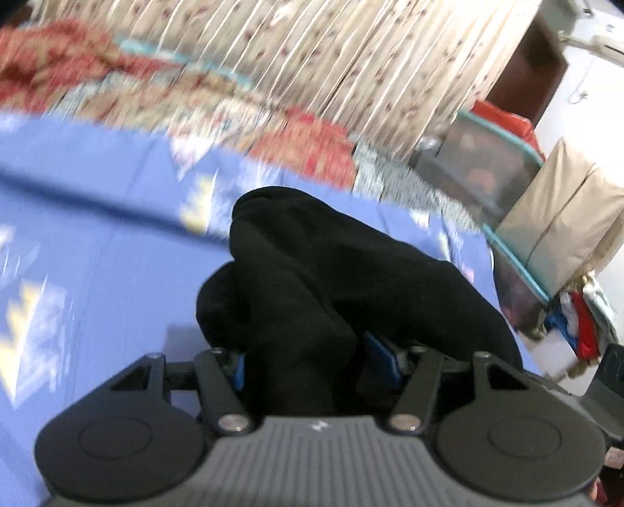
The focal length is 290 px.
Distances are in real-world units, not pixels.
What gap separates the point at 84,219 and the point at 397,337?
1.388ft

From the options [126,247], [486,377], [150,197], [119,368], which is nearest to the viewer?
[486,377]

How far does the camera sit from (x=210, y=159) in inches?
17.48

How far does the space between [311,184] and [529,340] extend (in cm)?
80.0

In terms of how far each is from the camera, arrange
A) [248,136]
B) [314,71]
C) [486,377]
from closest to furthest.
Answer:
[486,377] < [248,136] < [314,71]

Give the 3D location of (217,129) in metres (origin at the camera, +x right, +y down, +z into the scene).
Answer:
(-0.194, -0.259, 0.485)

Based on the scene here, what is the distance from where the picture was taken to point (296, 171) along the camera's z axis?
537 millimetres

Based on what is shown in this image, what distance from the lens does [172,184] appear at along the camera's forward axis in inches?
15.71

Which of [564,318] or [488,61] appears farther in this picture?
[488,61]

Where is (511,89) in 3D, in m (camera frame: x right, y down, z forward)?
(1.146, -1.047, 1.204)

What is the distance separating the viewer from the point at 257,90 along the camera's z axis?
1023mm

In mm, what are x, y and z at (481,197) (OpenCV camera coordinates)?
(615, -256, 957)

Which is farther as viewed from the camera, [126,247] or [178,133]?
[178,133]

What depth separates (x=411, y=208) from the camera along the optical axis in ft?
2.33

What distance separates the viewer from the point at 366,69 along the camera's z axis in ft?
3.39

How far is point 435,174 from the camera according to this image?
1.18 meters

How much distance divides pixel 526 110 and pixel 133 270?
83.36 inches

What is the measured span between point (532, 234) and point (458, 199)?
0.37 metres

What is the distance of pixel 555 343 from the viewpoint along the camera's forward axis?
24.14 inches

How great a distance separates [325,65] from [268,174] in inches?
33.07

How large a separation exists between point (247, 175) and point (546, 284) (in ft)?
2.81

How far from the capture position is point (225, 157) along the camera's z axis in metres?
0.46

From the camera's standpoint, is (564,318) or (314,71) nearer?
(564,318)
